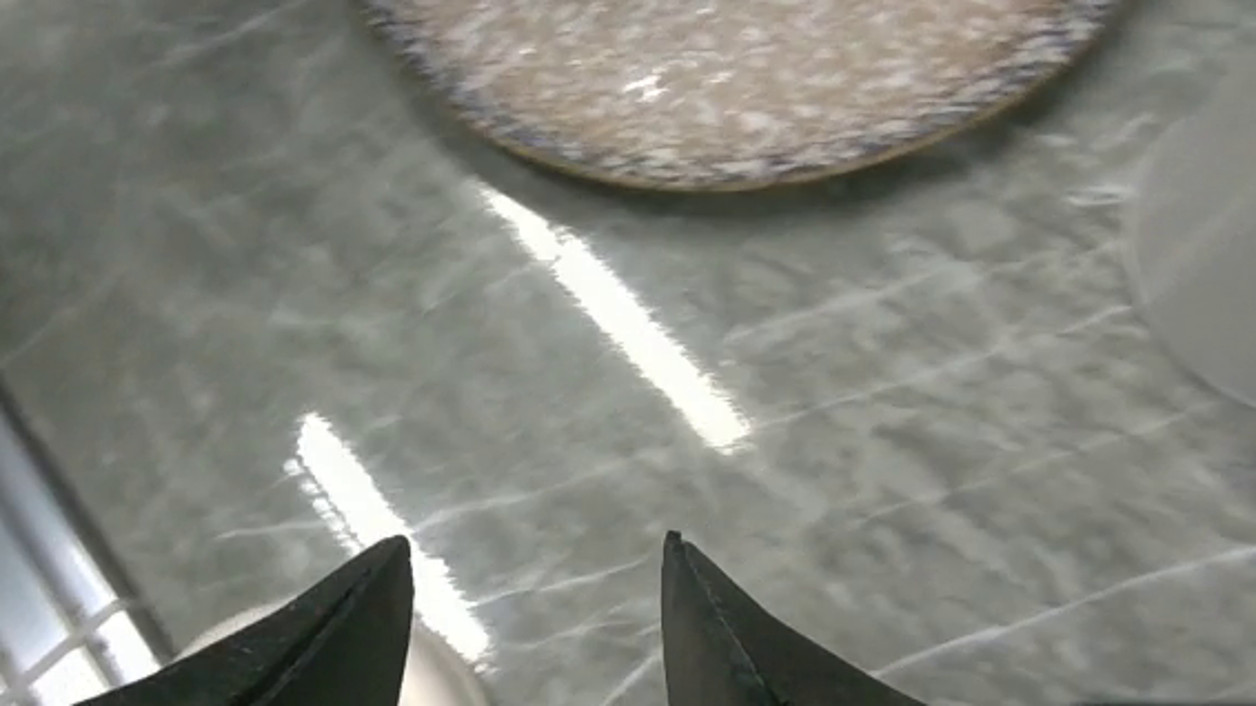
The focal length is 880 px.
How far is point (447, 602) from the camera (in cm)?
26.7
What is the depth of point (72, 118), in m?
0.32
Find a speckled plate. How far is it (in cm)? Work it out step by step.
Pixel: (651, 56)
Endpoints: (404, 57), (1072, 57)
Apparent size = 1072 − 404 = 668 px
Actual size ≈ 19.9 cm
Depth = focal length × actual size ÷ apparent size = 880 × 19.9 ÷ 668 = 26.2 cm
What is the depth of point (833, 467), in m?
0.26
